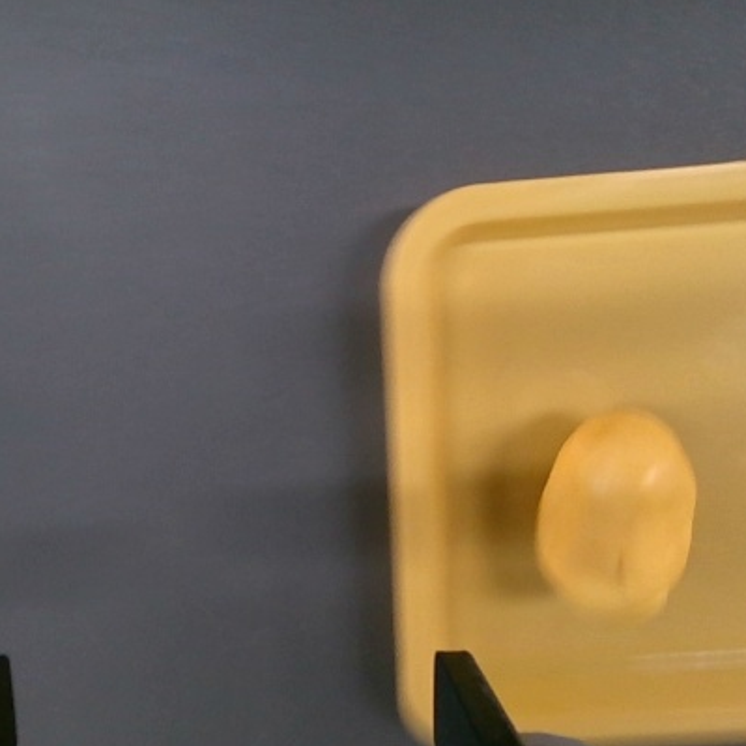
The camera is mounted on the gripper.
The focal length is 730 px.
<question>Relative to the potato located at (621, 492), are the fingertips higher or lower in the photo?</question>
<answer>lower</answer>
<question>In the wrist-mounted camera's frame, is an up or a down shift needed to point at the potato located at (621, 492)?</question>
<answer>up</answer>
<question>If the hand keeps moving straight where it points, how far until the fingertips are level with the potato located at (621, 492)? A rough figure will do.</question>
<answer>13 cm</answer>
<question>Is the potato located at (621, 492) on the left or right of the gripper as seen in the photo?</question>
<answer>right</answer>
